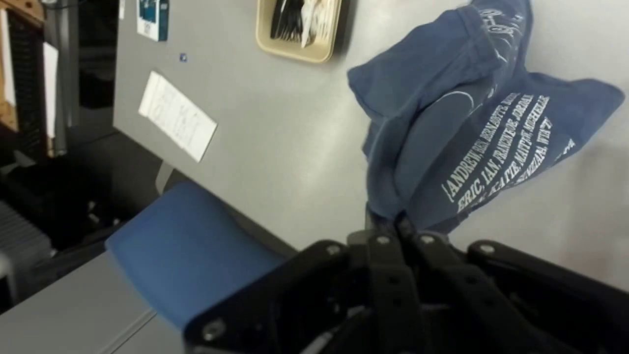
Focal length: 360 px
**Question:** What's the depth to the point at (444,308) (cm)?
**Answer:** Approx. 9.7 cm.

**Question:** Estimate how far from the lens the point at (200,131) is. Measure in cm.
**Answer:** Approx. 87.6 cm.

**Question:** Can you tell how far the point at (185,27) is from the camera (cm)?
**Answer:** Approx. 76.7 cm.

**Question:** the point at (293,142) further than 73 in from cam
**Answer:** No.

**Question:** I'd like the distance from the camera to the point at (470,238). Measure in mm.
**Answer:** Approx. 671 mm.

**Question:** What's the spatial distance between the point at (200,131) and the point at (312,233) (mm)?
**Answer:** Approx. 366 mm.

